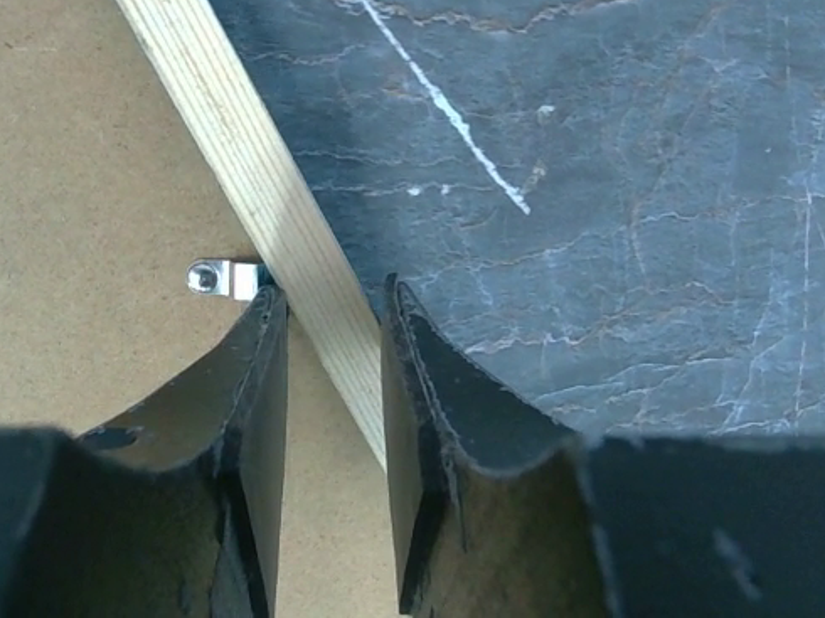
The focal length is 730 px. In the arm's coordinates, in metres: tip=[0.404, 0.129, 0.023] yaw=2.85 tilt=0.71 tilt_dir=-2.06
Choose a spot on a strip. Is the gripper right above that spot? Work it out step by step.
Strip: pixel (224, 91)
Where the gripper would land: (335, 298)
Error right in the picture ≈ -0.021 m
Error up in the picture ≈ 0.042 m
Picture right, in the arm's axes = (cos(yaw), sin(yaw)) = (cos(2.85), sin(2.85)) = (-0.958, 0.287)
Picture up, in the arm's axes = (-sin(yaw), cos(yaw)) = (-0.287, -0.958)
Move = error right × picture right + error up × picture up = -0.021 × (-0.958, 0.287) + 0.042 × (-0.287, -0.958) = (0.008, -0.046) m
Goal = tip + move = (0.404, 0.129) + (0.008, -0.046) = (0.412, 0.083) m
Distance to move = √(0.008² + (-0.046)²) = 0.047 m
Lined up (within 0.02 m)? 0.047 ≥ 0.02, so no
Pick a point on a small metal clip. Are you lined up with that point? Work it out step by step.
Small metal clip: pixel (219, 277)
Where the gripper would land: (335, 298)
Error right in the picture ≈ -0.023 m
Error up in the picture ≈ 0.004 m
Picture right, in the arm's axes = (cos(yaw), sin(yaw)) = (cos(2.85), sin(2.85)) = (-0.958, 0.287)
Picture up, in the arm's axes = (-sin(yaw), cos(yaw)) = (-0.287, -0.958)
Move = error right × picture right + error up × picture up = -0.023 × (-0.958, 0.287) + 0.004 × (-0.287, -0.958) = (0.021, -0.010) m
Goal = tip + move = (0.404, 0.129) + (0.021, -0.010) = (0.425, 0.119) m
Distance to move = √(0.021² + (-0.010)²) = 0.023 m
Lined up (within 0.02 m)? 0.023 ≥ 0.02, so no
